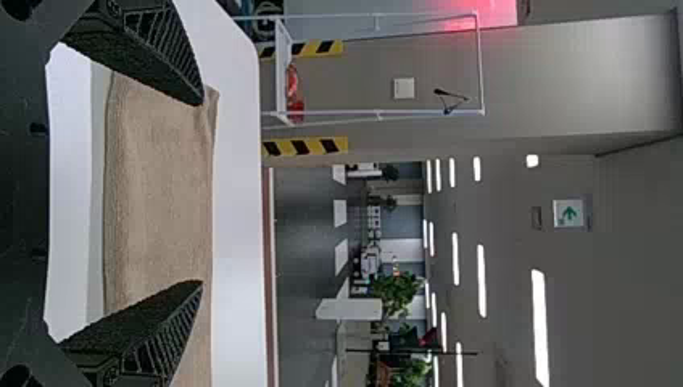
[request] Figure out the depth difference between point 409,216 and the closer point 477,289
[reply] 3.16 meters
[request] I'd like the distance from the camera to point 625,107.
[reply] 1.95 meters
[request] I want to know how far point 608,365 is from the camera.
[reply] 2.62 meters
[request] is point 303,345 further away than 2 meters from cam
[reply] yep
